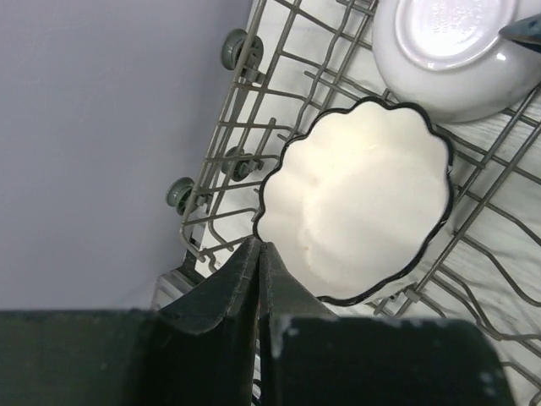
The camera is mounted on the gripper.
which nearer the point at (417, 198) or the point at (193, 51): the point at (417, 198)
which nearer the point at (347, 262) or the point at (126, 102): the point at (347, 262)
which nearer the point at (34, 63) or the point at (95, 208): the point at (34, 63)
